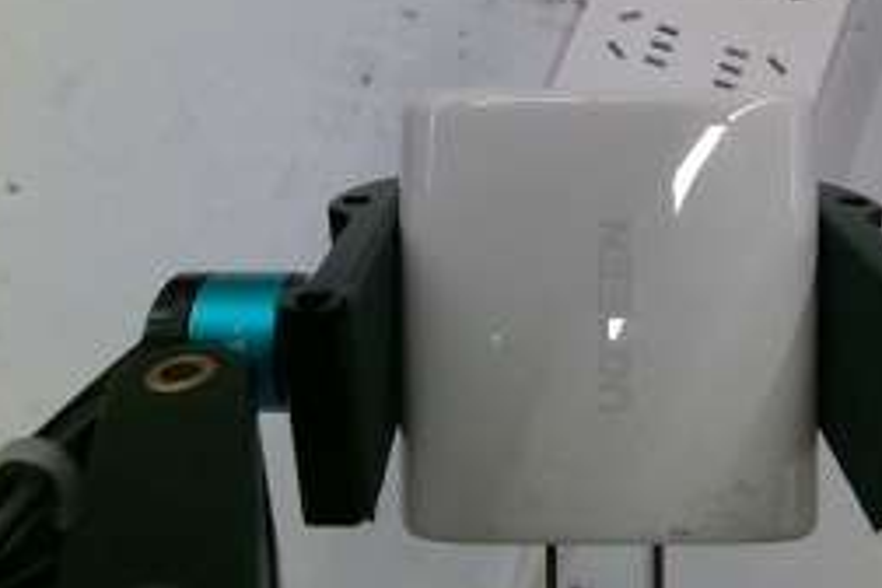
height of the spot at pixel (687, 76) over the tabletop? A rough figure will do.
29 millimetres
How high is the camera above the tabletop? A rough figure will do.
277 millimetres
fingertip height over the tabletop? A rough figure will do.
164 millimetres
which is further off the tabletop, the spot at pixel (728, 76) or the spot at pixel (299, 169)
the spot at pixel (728, 76)
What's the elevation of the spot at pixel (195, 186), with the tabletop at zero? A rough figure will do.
0 millimetres
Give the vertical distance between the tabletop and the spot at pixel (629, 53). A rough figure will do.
29 millimetres
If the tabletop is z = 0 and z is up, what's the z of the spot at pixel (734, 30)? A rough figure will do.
29 millimetres
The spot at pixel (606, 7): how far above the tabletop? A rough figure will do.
29 millimetres
